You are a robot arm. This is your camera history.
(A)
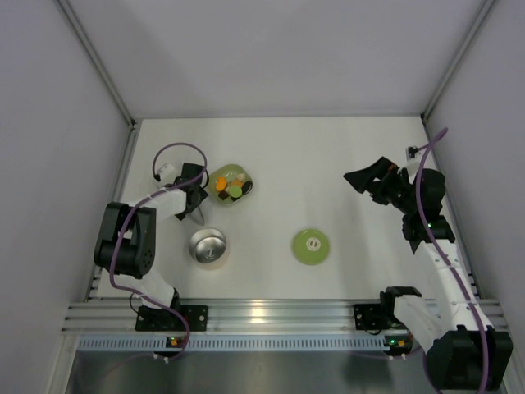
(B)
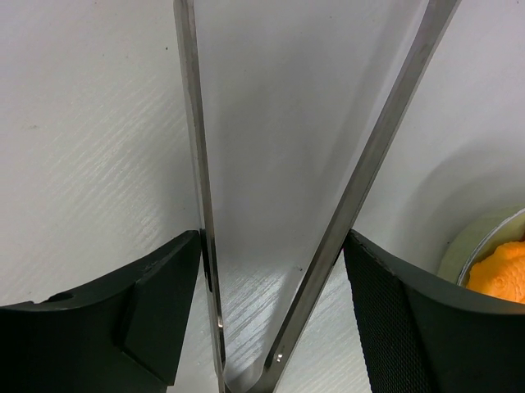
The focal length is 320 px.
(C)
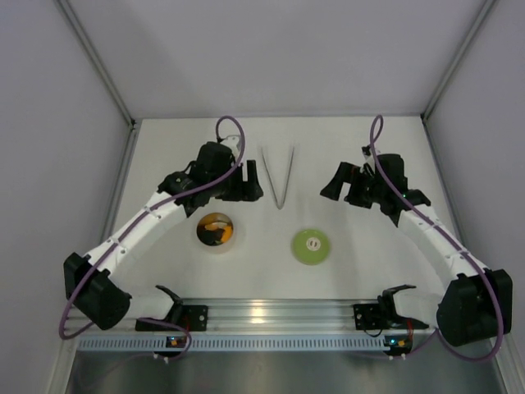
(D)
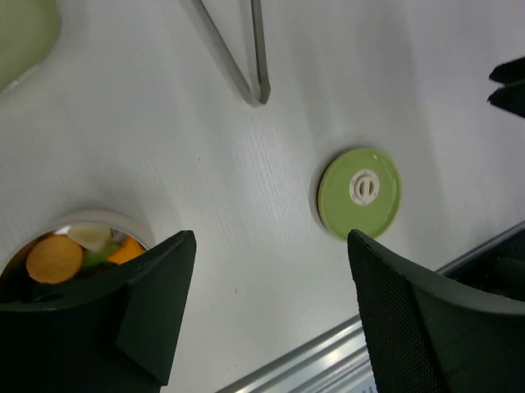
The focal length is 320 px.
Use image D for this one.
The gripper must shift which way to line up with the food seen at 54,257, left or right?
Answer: left
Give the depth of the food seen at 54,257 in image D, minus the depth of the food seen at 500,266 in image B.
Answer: 0.105 meters
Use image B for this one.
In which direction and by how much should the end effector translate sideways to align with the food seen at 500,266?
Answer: right: 0.109 meters
